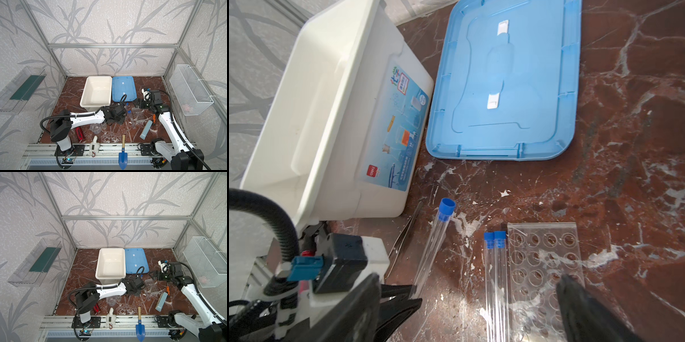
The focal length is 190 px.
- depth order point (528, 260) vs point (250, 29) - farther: Point (250, 29)
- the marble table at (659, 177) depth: 20.0 cm
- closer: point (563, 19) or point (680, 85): Point (680, 85)
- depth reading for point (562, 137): 25.5 cm
